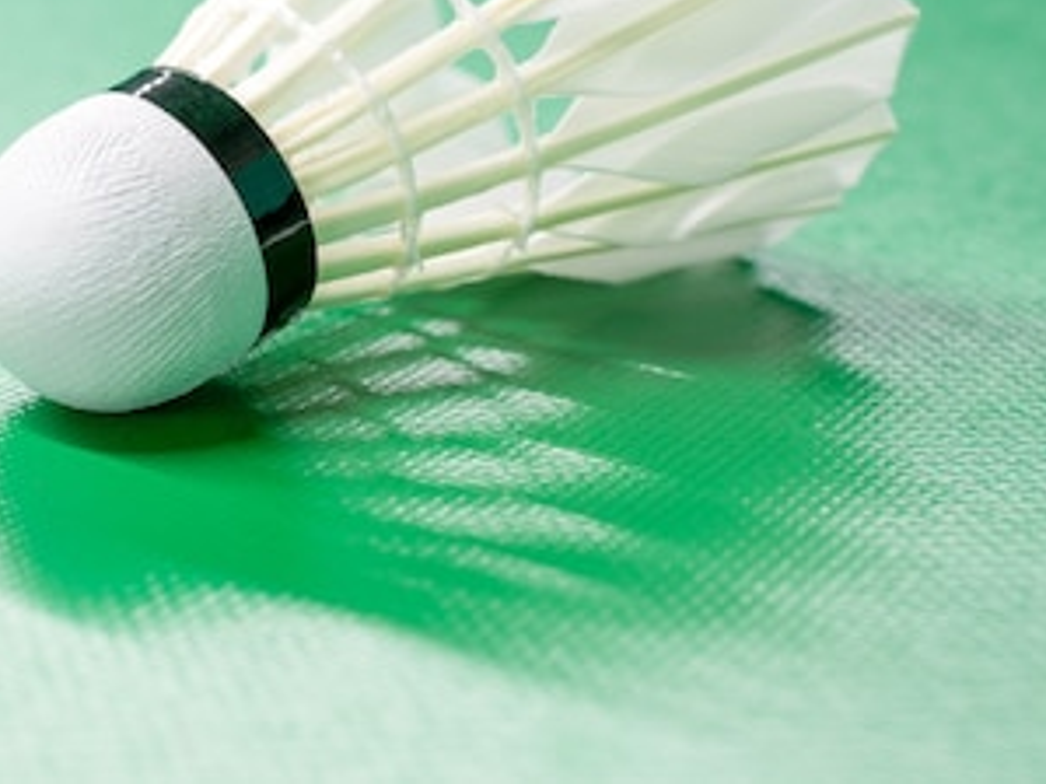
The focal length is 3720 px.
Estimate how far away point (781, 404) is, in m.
0.320
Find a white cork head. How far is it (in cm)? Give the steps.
Location: (113, 260)
Edges: (36, 124), (187, 390)
Apparent span = sqrt((187 - 36)**2 + (390 - 124)**2) = 306 px
Actual span ~ 2.5 cm
Distance from the camera = focal length * actual span / apparent span = 3720 * 2.5 / 306 = 30.4 cm
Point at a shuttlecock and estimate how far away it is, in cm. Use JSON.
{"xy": [474, 43], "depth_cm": 30.4}
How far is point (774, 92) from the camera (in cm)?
32.5
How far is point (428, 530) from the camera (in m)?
0.294
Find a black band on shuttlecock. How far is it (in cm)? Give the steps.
Location: (243, 176)
Edges: (173, 68), (313, 292)
Apparent span = sqrt((313 - 173)**2 + (292 - 68)**2) = 264 px
Actual span ~ 2.2 cm
Distance from the camera = focal length * actual span / apparent span = 3720 * 2.2 / 264 = 31.0 cm
